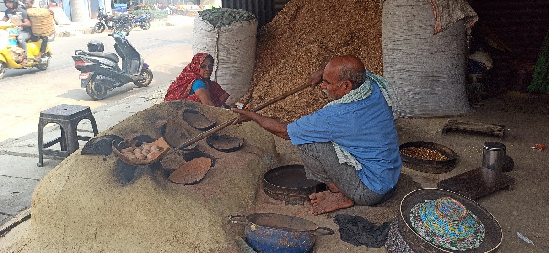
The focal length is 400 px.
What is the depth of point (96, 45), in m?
6.707
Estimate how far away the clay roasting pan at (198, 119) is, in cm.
311.7
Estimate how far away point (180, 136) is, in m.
2.896
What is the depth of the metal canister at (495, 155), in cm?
300.4
